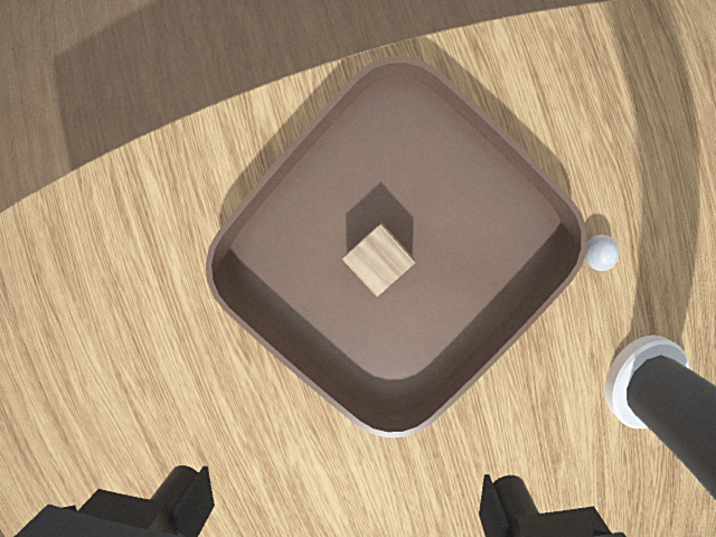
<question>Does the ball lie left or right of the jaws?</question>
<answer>Right.</answer>
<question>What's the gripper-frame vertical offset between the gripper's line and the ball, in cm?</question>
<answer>4.9 cm up.</answer>
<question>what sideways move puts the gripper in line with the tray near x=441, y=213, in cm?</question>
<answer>5.9 cm right.</answer>
